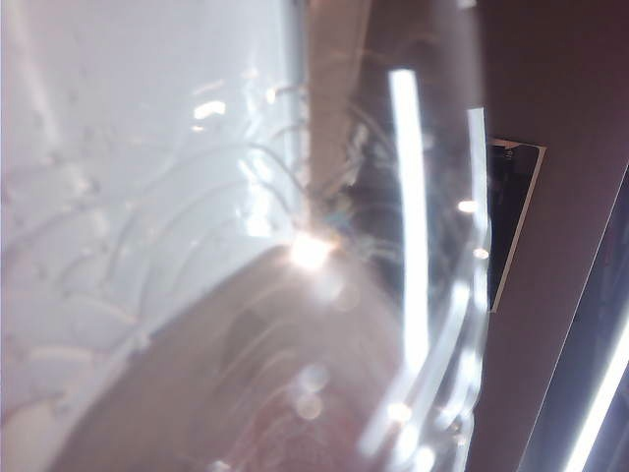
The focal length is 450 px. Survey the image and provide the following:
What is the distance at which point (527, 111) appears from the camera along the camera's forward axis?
483 mm

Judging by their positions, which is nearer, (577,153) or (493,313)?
(577,153)

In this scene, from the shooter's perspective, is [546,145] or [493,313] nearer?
[546,145]

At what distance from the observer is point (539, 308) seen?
1.709 ft

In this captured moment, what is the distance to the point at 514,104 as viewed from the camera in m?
0.486

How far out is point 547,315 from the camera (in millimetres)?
520

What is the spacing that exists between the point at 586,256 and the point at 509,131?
0.161 meters

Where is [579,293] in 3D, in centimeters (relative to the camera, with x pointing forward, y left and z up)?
(50.4, -29.0, -6.6)

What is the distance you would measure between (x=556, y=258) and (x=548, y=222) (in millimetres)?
41

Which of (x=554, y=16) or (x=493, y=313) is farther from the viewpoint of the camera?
(x=493, y=313)

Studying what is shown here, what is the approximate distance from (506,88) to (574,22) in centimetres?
8.6

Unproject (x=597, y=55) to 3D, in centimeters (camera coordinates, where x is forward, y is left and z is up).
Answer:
(45.2, -27.9, 18.1)

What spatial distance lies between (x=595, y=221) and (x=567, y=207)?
0.031m

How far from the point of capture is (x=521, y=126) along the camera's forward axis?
0.488 metres

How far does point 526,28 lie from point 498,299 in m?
0.299

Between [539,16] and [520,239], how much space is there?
0.236m

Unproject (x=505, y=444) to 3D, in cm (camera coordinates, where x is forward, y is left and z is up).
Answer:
(56.8, -23.5, -26.6)

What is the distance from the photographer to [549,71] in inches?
18.44

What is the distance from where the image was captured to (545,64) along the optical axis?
0.468m

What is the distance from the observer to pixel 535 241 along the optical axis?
508 mm

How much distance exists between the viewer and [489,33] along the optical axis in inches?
18.87
